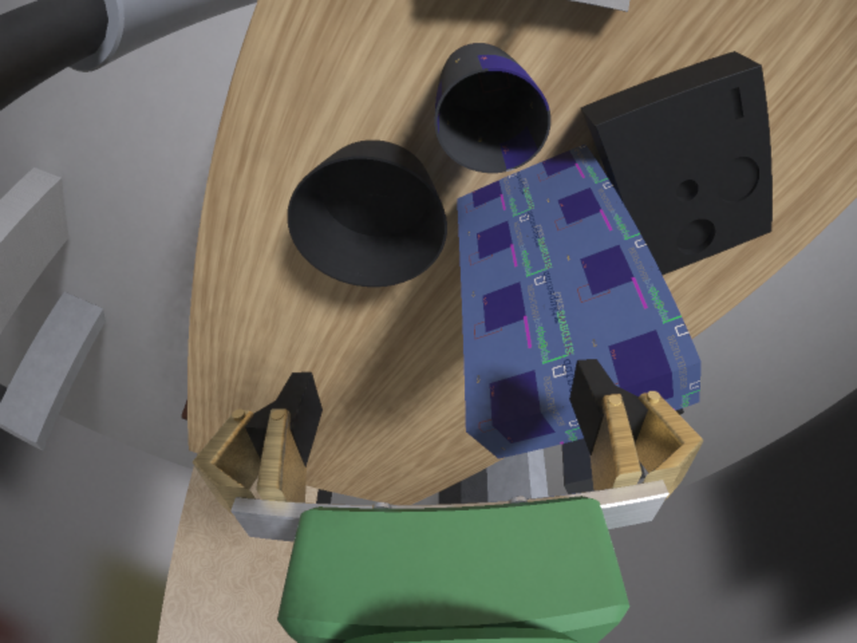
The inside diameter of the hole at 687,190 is 0.8 inches.
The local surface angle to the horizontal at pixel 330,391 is 0 degrees.
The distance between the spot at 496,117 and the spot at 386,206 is 4.9 inches.
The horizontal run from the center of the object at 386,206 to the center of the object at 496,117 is 5.0 inches.
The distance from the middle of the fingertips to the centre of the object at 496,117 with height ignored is 2.3 inches.
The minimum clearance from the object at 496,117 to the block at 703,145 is 2.0 inches.
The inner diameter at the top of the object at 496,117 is 2.3 inches.
